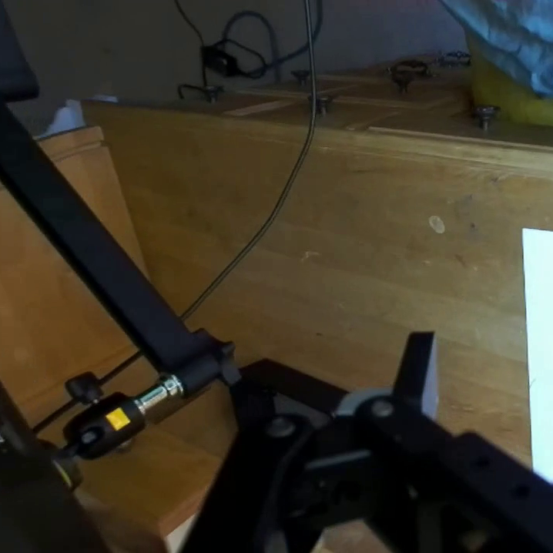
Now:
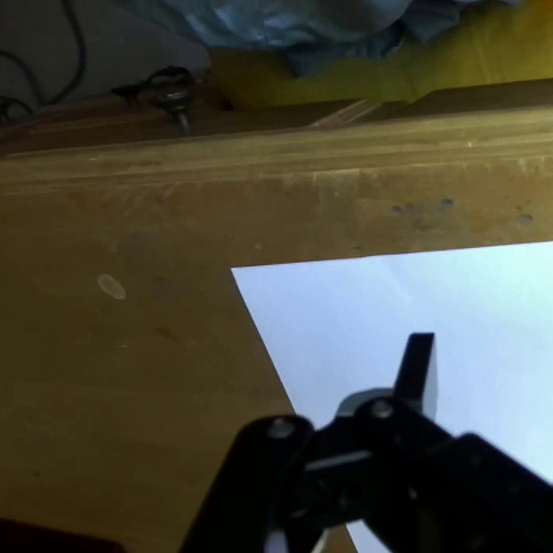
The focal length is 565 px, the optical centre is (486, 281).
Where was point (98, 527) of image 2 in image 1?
[343, 380]
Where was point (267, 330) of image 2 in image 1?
[530, 270]
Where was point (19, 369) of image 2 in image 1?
[342, 263]
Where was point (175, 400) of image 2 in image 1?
[444, 303]
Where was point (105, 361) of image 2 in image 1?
[406, 269]
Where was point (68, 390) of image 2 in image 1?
[370, 283]
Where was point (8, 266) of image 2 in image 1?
[370, 198]
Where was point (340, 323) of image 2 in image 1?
out of view
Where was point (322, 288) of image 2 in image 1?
out of view
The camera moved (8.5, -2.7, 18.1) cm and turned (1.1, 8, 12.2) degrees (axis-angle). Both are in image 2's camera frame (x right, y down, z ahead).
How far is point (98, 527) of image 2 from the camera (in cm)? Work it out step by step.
In image 1: (343, 380)
Lens distortion: small
Corrected for the turn = (343, 380) rotated by (-1.1, -8, -12.2) degrees = (282, 434)
Parallax in x = 282 − 98 = 184 px
Pixels from centre = 282 − 486 = -204 px
Depth = (focal length × move right − pixels from centre × move ahead) ÷ parallax = (565 × 8.5 − (-204) × 18.1) ÷ 184 = (4802.5 − (-3692.4)) ÷ 184 = 8494.9 ÷ 184 = 46.2 cm
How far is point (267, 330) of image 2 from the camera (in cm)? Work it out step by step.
In image 1: (530, 270)
Lens distortion: small
Corrected for the turn = (530, 270) rotated by (-1.1, -8, -12.2) degrees = (449, 280)
Parallax in x = 449 − 267 = 182 px
Pixels from centre = 449 − 486 = -37 px
Depth = (focal length × move right − pixels from centre × move ahead) ÷ parallax = (565 × 8.5 − (-37) × 18.1) ÷ 182 = (4802.5 − (-669.7)) ÷ 182 = 5472.2 ÷ 182 = 30.1 cm
